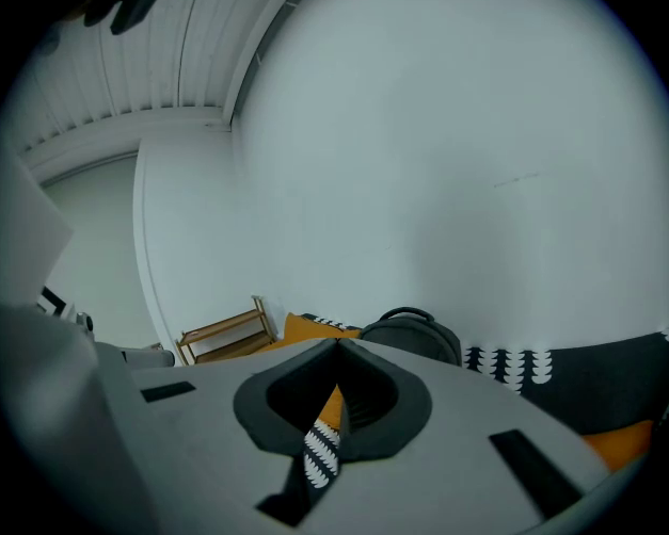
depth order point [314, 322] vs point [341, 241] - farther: Point [314, 322].
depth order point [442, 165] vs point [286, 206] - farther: Point [286, 206].
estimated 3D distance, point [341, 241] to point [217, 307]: 50.4 in.
